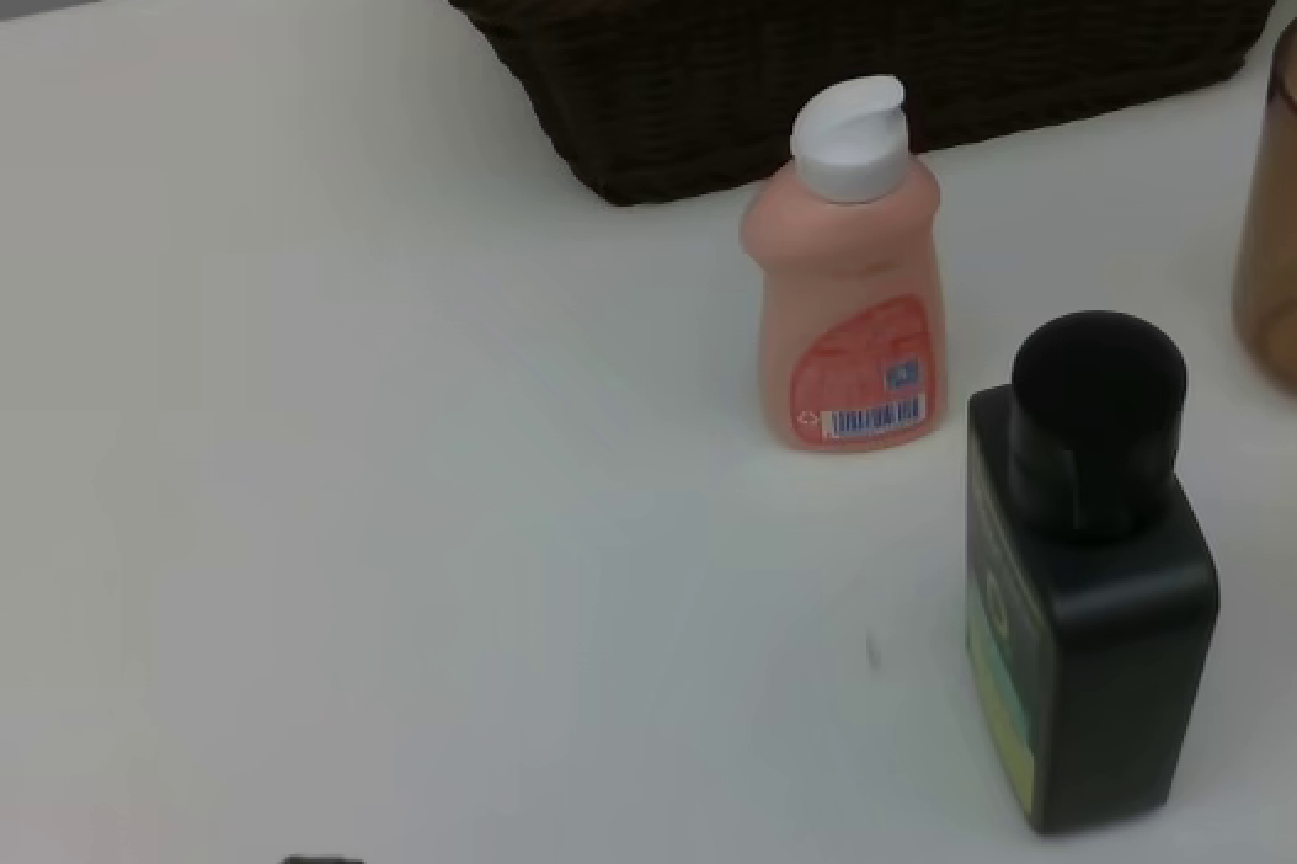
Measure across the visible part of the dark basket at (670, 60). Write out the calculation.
Real span ≈ 24.9 cm
Edges: (515, 71), (1231, 71)
Span in pixels = 1231 - 515 = 716 px
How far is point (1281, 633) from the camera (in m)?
0.409
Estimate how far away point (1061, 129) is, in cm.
53.3
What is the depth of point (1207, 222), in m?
0.502
